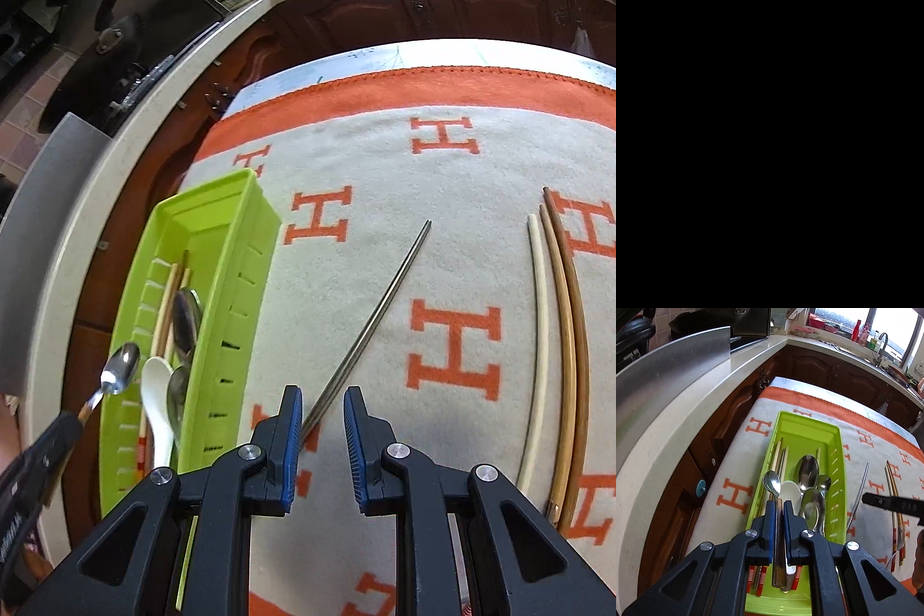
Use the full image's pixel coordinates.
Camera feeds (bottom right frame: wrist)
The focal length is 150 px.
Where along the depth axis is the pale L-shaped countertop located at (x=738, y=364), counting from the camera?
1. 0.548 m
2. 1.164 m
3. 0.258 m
3
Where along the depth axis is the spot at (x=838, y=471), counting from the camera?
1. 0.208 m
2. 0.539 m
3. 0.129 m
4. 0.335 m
1
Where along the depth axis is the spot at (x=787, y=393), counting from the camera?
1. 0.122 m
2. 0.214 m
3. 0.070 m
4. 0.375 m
4
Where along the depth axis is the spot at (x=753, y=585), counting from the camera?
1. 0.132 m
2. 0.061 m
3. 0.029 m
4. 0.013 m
1
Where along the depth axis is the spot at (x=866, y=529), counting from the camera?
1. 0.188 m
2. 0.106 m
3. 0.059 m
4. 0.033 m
1
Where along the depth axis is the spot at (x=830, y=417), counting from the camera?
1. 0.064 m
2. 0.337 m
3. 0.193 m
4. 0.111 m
2
